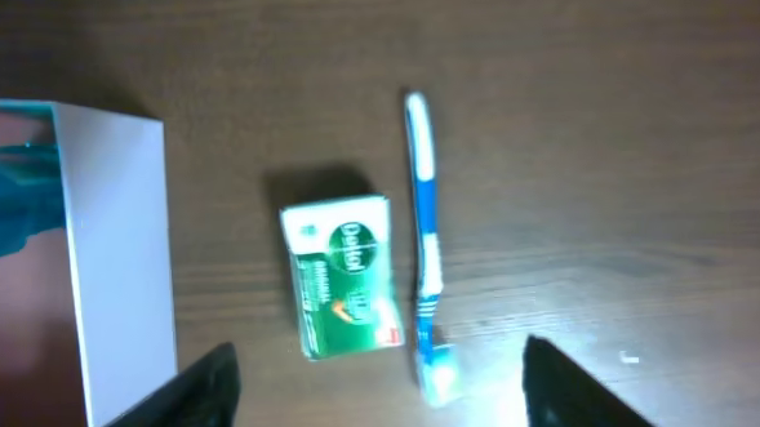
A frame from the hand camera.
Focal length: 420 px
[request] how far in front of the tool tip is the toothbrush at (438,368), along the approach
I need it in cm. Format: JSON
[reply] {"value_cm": 12.4}
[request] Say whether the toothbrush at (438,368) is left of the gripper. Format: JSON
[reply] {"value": false}
